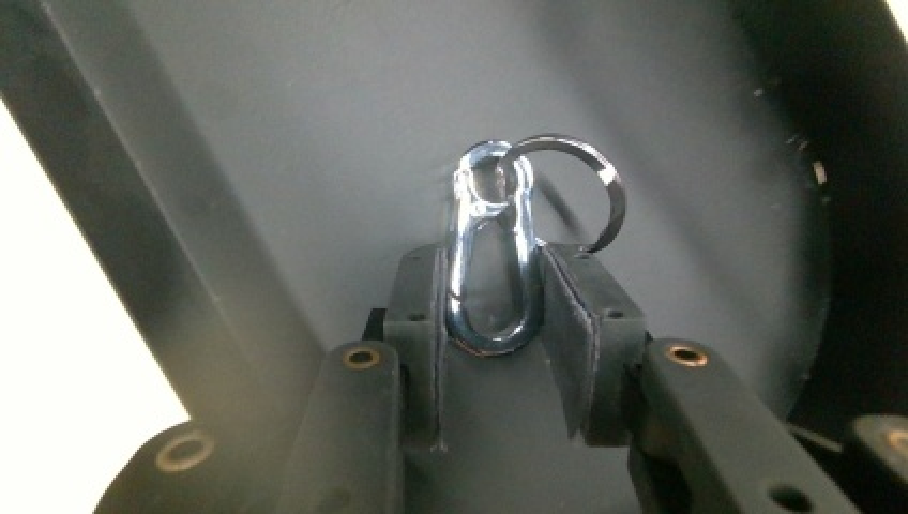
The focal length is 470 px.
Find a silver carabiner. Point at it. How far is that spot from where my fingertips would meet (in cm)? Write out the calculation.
Where the fingertips would meet: at (490, 283), depth ≈ 11.2 cm
Silver carabiner: at (474, 208), depth ≈ 9.3 cm
Forward = object depth - fingertip depth = 9.3 - 11.2 = -1.9 cm
Right of the fingertips ≈ -0.5 cm
Down from the fingertips ≈ -1.6 cm
Distance = √(forward² + right² + down²) = √((-1.9)² + (-0.5)² + (-1.6)²) = 2.5 cm
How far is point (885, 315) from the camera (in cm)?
10.5
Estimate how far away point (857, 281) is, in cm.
11.2
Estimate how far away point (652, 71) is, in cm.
11.7
